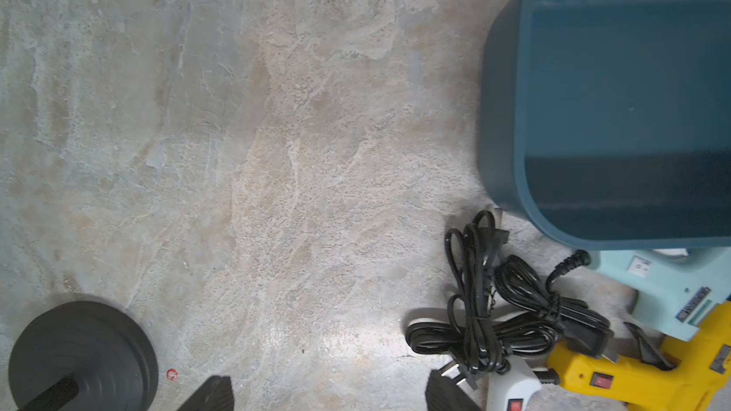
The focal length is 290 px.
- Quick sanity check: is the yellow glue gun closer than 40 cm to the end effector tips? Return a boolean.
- true
